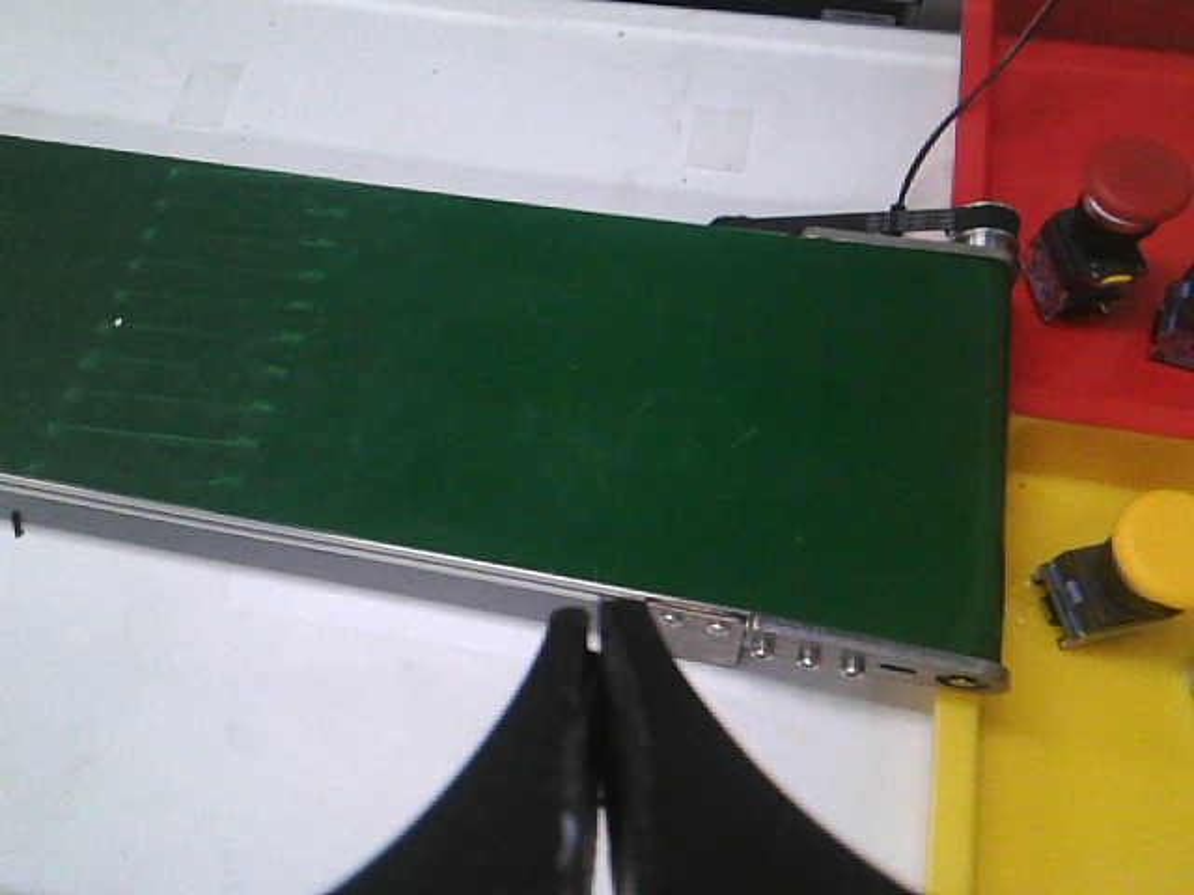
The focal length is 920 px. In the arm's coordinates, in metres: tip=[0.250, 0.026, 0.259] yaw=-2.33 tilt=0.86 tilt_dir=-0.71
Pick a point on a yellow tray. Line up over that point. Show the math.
Yellow tray: at (1064, 774)
Where the gripper would land: (655, 842)
Offset right in the picture ~ 0.146 m
Offset up in the picture ~ 0.020 m
Picture right, in the arm's axes = (cos(yaw), sin(yaw)) = (cos(-2.33), sin(-2.33)) = (-0.688, -0.725)
Picture up, in the arm's axes = (-sin(yaw), cos(yaw)) = (0.725, -0.688)
Move = offset right * picture right + offset up * picture up = 0.146 * (-0.688, -0.725) + 0.020 * (0.725, -0.688) = (-0.086, -0.120) m
Target = tip + move = (0.250, 0.026) + (-0.086, -0.120) = (0.164, -0.094) m
Distance to move = sqrt((-0.086)**2 + (-0.120)**2) = 0.148 m
Lined up before the move (within 0.02 m)? 0.148 >= 0.02, so no
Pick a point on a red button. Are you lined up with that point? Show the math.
Red button: at (1138, 178)
Where the gripper would land: (655, 842)
Offset right in the picture ~ 0.190 m
Offset up in the picture ~ 0.215 m
Picture right, in the arm's axes = (cos(yaw), sin(yaw)) = (cos(-2.33), sin(-2.33)) = (-0.688, -0.725)
Picture up, in the arm's axes = (-sin(yaw), cos(yaw)) = (0.725, -0.688)
Move = offset right * picture right + offset up * picture up = 0.190 * (-0.688, -0.725) + 0.215 * (0.725, -0.688) = (0.025, -0.286) m
Target = tip + move = (0.250, 0.026) + (0.025, -0.286) = (0.275, -0.260) m
Distance to move = sqrt(0.025**2 + (-0.286)**2) = 0.287 m
Lined up (within 0.02 m)? 0.287 >= 0.02, so no
